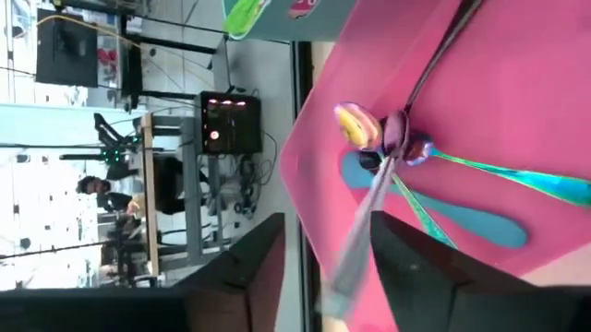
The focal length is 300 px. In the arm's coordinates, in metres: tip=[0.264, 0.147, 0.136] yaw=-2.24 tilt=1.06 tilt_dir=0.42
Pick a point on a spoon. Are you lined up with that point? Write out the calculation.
Spoon: at (491, 226)
Where the gripper would land if lowered vertically: (515, 207)
Offset right in the picture ≈ -0.014 m
Offset up in the picture ≈ -0.013 m
Picture right, in the arm's axes = (cos(yaw), sin(yaw)) = (cos(-2.24), sin(-2.24)) = (-0.620, -0.784)
Picture up, in the arm's axes = (-sin(yaw), cos(yaw)) = (0.784, -0.620)
Move = offset right · picture right + offset up · picture up = -0.014 · (-0.620, -0.784) + (-0.013) · (0.784, -0.620) = (-0.002, 0.019) m
Goal = tip + move = (0.264, 0.147) + (-0.002, 0.019) = (0.262, 0.166) m
Distance to move = √((-0.002)² + 0.019²) = 0.019 m
Lined up (within 0.02 m)? 0.019 < 0.02, so yes
